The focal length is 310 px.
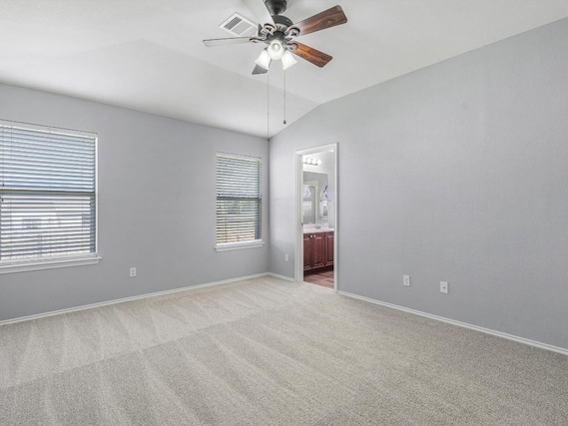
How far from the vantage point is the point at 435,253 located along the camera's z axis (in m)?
3.45

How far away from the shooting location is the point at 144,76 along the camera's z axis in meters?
3.38

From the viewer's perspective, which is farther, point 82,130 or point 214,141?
point 214,141

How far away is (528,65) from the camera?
2.80m

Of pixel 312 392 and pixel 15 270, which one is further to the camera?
pixel 15 270

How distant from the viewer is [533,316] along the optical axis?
9.19ft

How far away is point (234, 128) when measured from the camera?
5.01 m

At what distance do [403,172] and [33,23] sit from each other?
3797mm

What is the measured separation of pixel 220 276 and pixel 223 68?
3.10 m

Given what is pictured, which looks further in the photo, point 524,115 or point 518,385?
point 524,115

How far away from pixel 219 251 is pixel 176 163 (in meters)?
1.55

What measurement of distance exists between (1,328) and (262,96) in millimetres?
3940

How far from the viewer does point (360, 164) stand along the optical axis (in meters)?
4.15

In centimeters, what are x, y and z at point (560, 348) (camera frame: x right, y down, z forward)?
(236, 116, 266)

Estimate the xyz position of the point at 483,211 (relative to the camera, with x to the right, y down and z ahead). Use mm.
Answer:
(1989, -20, 3091)

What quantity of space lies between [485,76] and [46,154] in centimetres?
477

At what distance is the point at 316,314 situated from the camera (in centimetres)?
357

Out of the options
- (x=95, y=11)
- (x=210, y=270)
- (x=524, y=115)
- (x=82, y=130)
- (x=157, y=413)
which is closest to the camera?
(x=157, y=413)

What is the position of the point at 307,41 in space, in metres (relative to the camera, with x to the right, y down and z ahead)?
(0.23, -1.69, 3.02)

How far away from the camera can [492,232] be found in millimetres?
3041

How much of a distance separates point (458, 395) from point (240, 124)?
4.29 metres

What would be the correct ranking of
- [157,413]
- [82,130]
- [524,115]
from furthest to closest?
[82,130], [524,115], [157,413]

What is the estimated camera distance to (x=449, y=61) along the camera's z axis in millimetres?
3291
